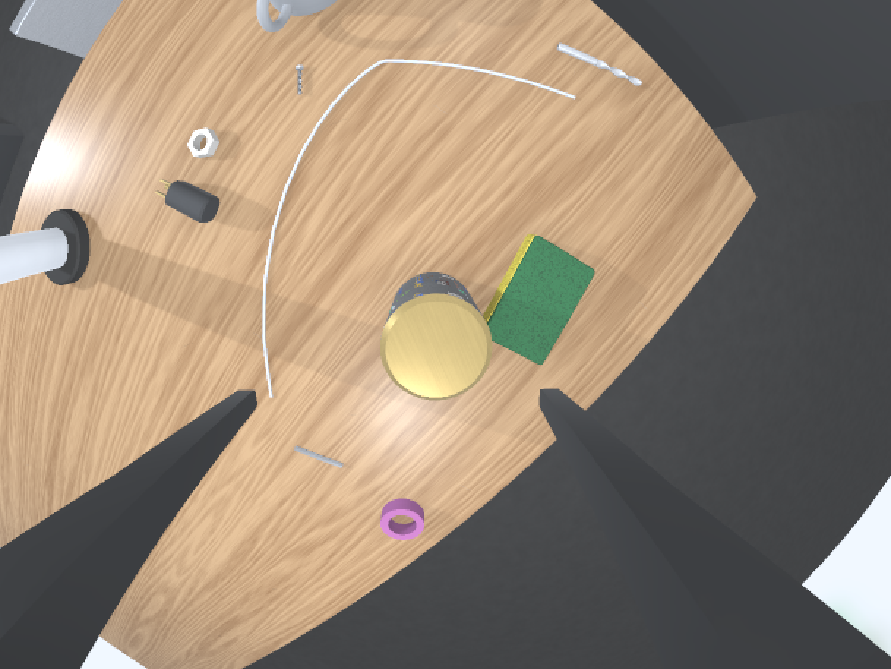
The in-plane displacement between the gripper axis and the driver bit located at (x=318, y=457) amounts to 10.5 cm left and 18.3 cm down.
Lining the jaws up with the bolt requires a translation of 10.4 cm left and 19.2 cm up.
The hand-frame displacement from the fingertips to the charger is 20.0 cm left, 8.4 cm up and 21.4 cm forward.
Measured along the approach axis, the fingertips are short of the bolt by 23.7 cm.
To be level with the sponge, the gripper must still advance 21.7 cm.
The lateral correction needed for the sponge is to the right.
